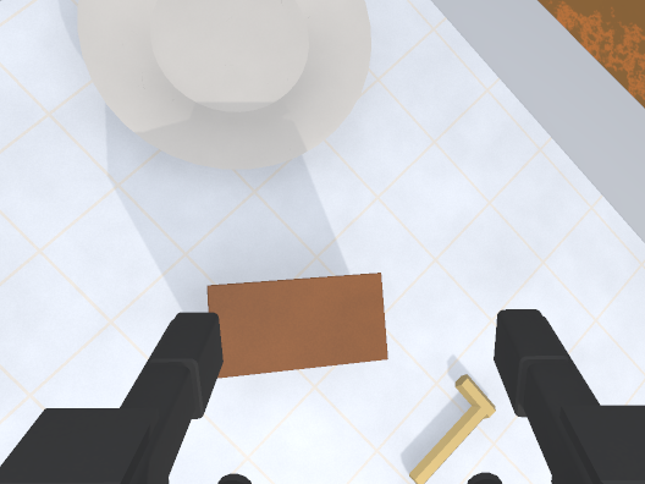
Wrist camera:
Looking through the camera, the spot at pixel (611,176) is about 34.8 centimeters away.
From the lens, the block at (299,323) is about 24.7 centimeters away.
A straight line from the hex key at (457,430) to the plate at (225,42) would be 23.6 centimeters long.
As for the plate at (225,42) and the spot at pixel (378,317), the farther away is the plate at (225,42).
In the real scene, the block at (299,323) and the spot at pixel (7,165) are separated by 16.0 centimeters, point to point.
The 3D distance between the spot at pixel (406,82) and the spot at pixel (611,176) comes to 14.0 centimeters.
The camera sees the hex key at (457,430) at a depth of 30.7 centimeters.
